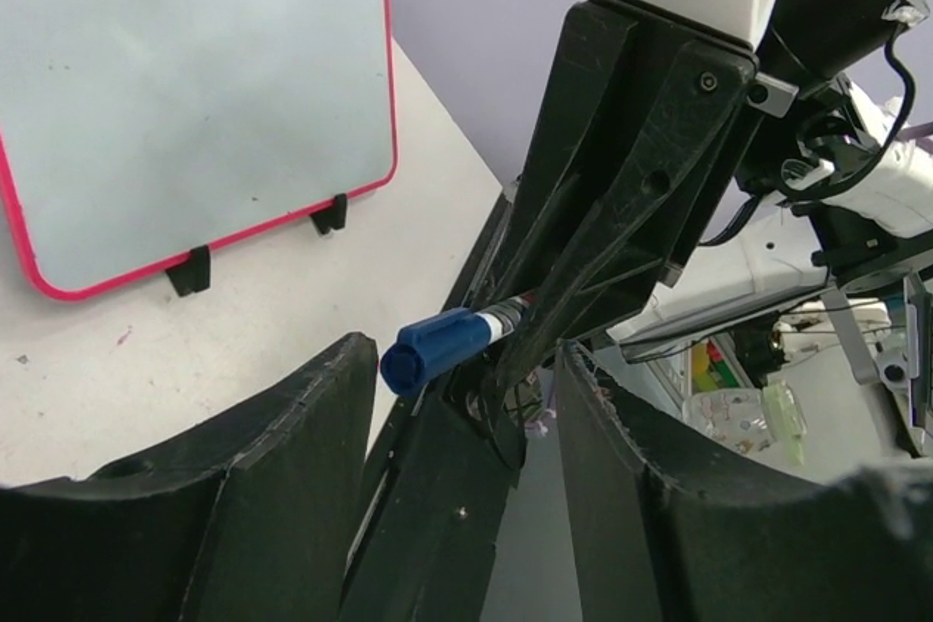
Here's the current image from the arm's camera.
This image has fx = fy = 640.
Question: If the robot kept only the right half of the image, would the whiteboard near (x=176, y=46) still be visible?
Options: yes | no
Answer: no

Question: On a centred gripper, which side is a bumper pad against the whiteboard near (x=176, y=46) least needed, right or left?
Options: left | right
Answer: right

